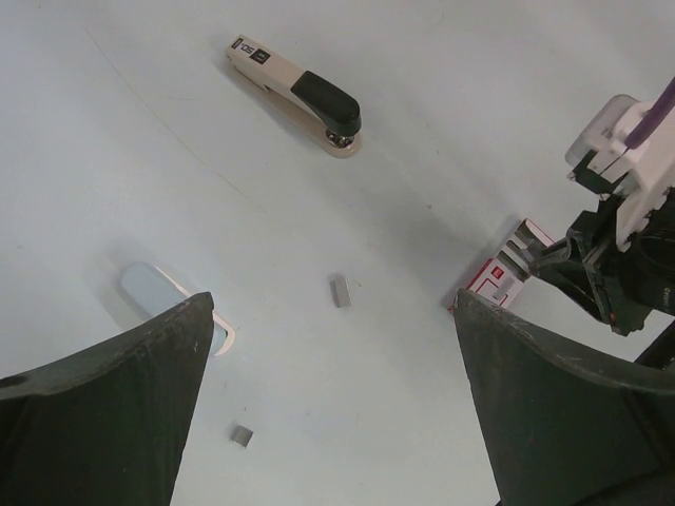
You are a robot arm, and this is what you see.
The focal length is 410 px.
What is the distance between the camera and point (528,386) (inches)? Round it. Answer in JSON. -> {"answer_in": 4}
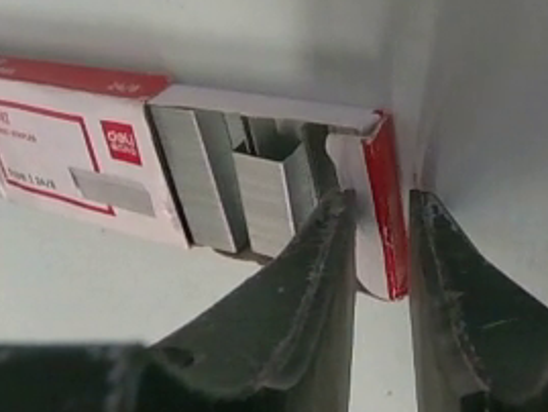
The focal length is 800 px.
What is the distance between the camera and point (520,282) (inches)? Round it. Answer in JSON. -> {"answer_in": 6}
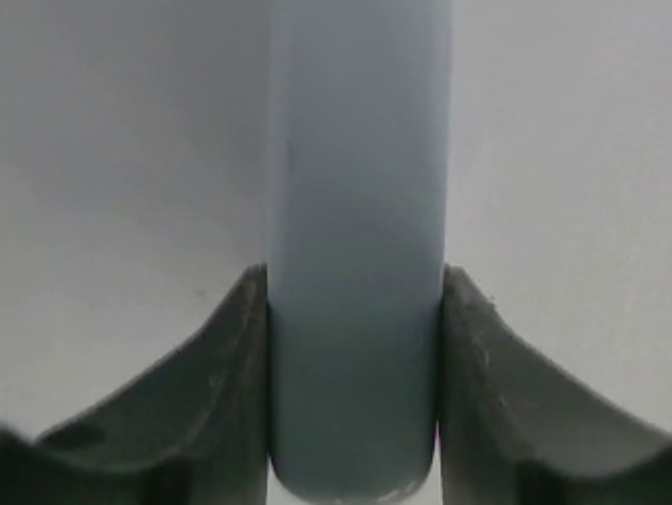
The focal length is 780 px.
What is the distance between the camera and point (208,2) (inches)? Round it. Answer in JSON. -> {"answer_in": 6}
